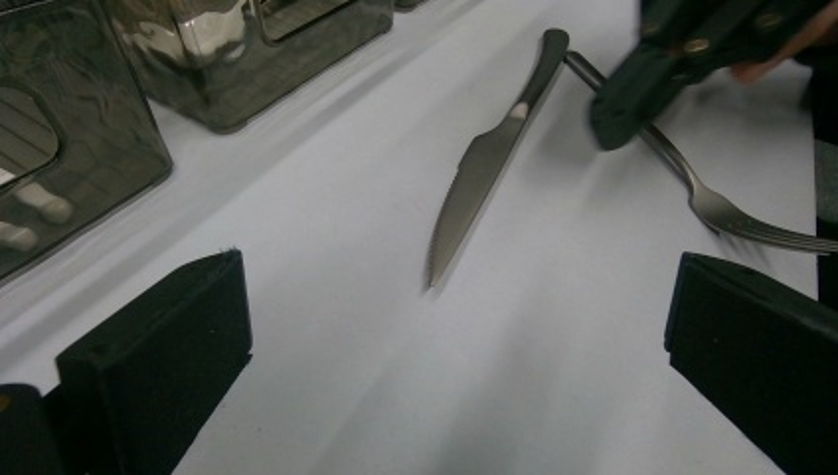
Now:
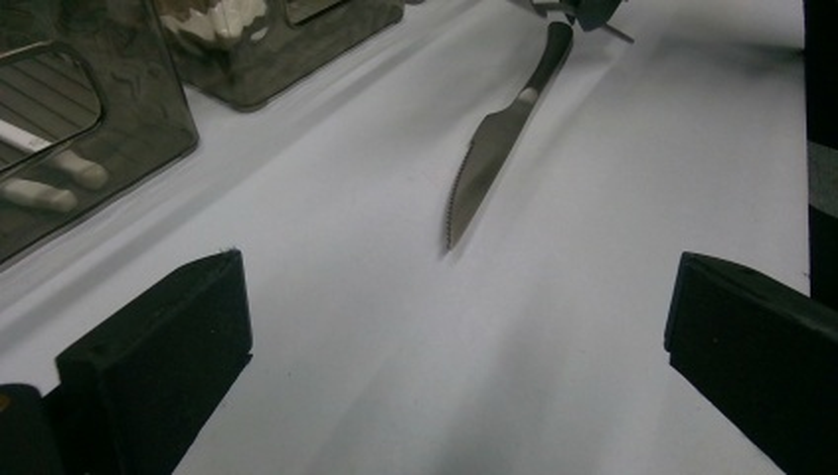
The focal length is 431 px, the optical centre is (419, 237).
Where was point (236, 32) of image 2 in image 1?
[208, 52]
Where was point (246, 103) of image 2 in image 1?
[223, 125]
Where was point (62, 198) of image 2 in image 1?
[20, 237]
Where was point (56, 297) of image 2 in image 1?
[12, 346]
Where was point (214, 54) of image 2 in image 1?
[186, 74]
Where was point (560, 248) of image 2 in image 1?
[552, 281]
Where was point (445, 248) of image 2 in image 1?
[427, 284]
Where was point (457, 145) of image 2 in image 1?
[445, 167]
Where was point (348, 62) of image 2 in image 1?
[334, 76]
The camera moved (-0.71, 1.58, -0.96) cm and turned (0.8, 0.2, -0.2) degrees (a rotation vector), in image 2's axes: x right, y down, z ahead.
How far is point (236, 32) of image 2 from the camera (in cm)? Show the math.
Match in image 1: (208, 52)
Lens distortion: small
Without the rotation = (208, 52) rotated by (-0.8, -0.2, 0.2) degrees = (208, 58)
Parallax in x = 208 - 236 = -28 px
Pixels from centre = 208 - 419 = -211 px
Depth = (focal length * move right - pixels from centre * move ahead) / parallax = (431 * (-0.71) - (-211) * (-0.96)) / (-28) = (-306.01 - 202.56) / (-28) = -508.57 / (-28) = 18.2 cm
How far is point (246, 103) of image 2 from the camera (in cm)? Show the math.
Match in image 1: (223, 125)
Lens distortion: small
Without the rotation = (223, 125) rotated by (-0.8, -0.2, 0.2) degrees = (222, 131)
Parallax in y = 131 - 103 = 28 px
Pixels from centre = 131 - 237 = -106 px
Depth = (focal length * move down - pixels from centre * move ahead) / parallax = (431 * 1.58 - (-106) * (-0.96)) / 28 = (680.98 - 101.76) / 28 = 579.22 / 28 = 20.7 cm
